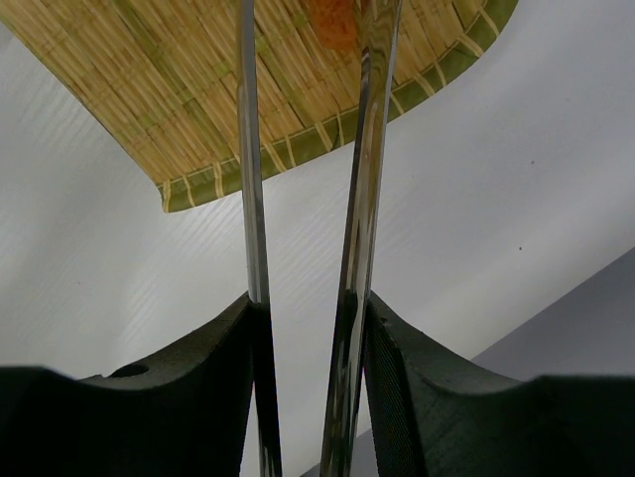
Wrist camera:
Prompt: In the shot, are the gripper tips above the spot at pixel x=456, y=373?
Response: Yes.

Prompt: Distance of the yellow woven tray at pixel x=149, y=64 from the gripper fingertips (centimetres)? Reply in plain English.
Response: My estimate: 12.9 centimeters.

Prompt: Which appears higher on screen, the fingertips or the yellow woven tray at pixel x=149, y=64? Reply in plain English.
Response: In the frame, the yellow woven tray at pixel x=149, y=64 appears higher than the fingertips.

